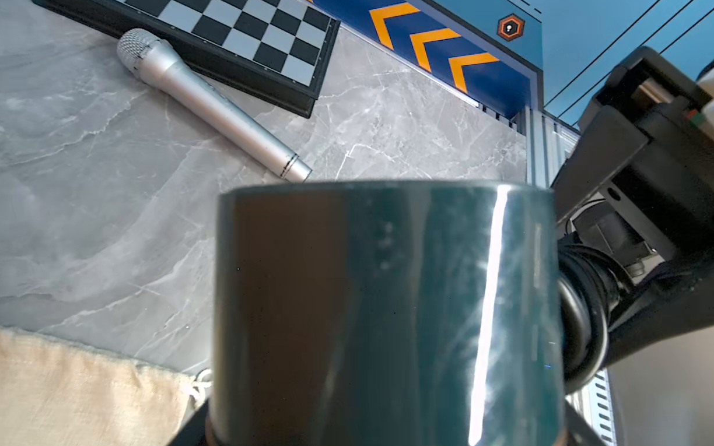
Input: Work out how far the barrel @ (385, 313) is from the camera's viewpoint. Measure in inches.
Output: 2.3 in
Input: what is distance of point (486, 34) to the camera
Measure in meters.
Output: 0.629 m
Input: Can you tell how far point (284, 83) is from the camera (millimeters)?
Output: 466 mm
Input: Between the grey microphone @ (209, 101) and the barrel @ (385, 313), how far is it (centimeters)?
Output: 42.2 cm
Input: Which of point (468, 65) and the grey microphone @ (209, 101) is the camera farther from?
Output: Point (468, 65)
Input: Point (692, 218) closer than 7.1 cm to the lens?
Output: No
